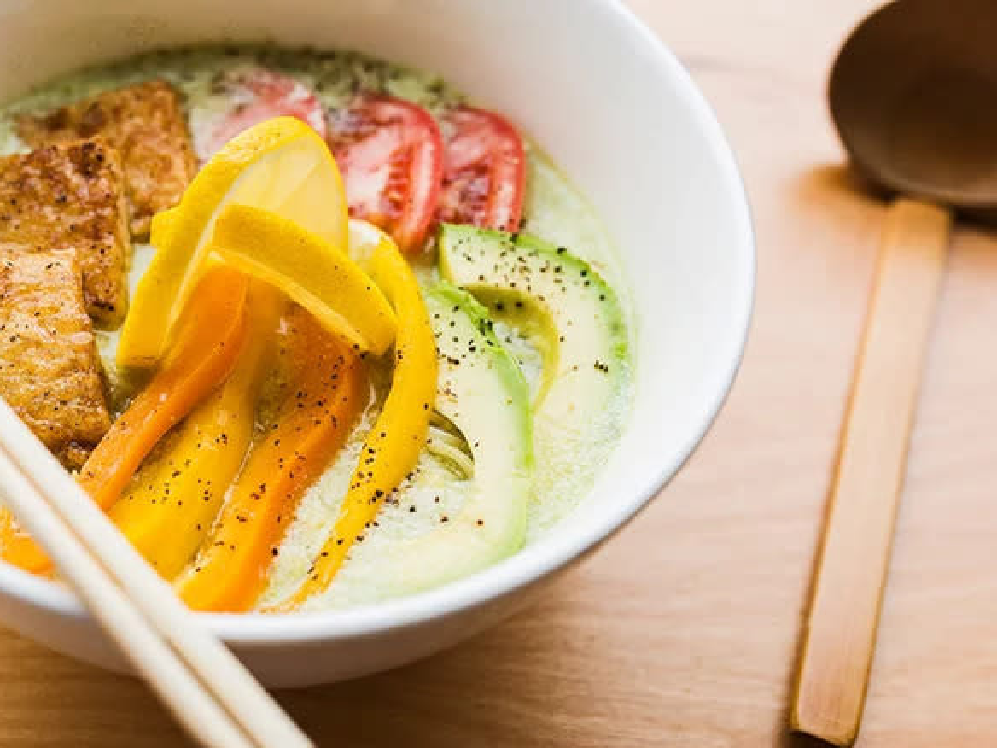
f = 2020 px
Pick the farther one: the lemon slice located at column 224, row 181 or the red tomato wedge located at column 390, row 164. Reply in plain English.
Looking at the lemon slice located at column 224, row 181 and the red tomato wedge located at column 390, row 164, the one further back is the red tomato wedge.
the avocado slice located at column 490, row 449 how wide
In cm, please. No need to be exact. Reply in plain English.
From the image, the width of the avocado slice located at column 490, row 449 is estimated at 2 cm.
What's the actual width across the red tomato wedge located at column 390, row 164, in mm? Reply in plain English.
For the red tomato wedge located at column 390, row 164, the width is 24 mm.
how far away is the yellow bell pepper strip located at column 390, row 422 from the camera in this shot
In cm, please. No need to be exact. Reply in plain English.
In this image, the depth of the yellow bell pepper strip located at column 390, row 422 is roughly 41 cm.
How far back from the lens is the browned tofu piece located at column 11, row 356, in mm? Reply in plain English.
From the viewpoint of this photo, the browned tofu piece located at column 11, row 356 is 428 mm away.
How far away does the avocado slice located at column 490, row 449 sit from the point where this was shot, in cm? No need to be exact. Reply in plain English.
Relative to the camera, the avocado slice located at column 490, row 449 sits at a depth of 41 cm.
